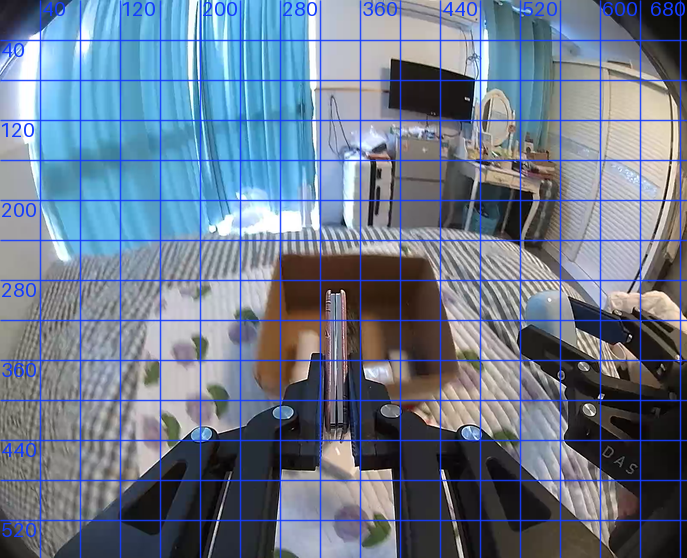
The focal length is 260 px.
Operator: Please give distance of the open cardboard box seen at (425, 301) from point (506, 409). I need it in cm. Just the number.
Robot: 20.0
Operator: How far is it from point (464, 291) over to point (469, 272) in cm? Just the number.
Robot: 6.3
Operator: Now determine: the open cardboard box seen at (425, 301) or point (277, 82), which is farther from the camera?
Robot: point (277, 82)
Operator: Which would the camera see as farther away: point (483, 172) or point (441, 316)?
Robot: point (483, 172)
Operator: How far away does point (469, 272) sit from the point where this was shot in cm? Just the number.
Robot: 48.5
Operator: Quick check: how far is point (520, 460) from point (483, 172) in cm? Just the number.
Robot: 189.4
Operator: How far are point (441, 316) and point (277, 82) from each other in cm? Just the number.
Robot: 211.6
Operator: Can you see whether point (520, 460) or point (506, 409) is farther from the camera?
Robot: point (506, 409)
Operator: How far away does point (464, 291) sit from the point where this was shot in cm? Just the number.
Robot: 44.8
